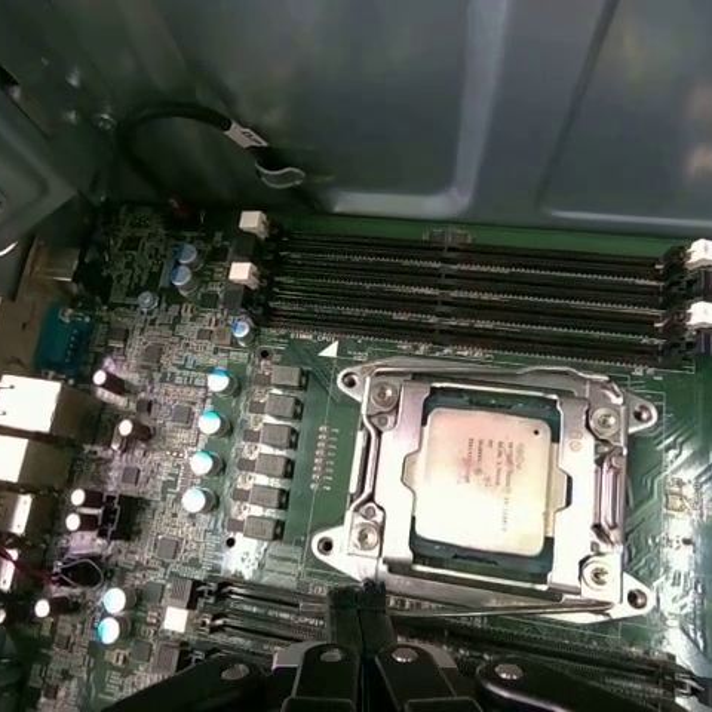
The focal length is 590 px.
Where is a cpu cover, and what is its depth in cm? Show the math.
Location: (493, 383)
Edge pixels: (478, 605), (506, 370)
Size in pixels = √((506 - 478)² + (605 - 370)²) = 237 px
Real size ≈ 7.5 cm
Distance = focal length × real size / size in pixels = 590 × 7.5 / 237 = 18.7 cm
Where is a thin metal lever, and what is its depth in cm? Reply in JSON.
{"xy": [534, 608], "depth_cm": 17.5}
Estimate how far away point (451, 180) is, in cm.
19.7
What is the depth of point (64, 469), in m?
0.209
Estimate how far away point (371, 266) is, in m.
0.211
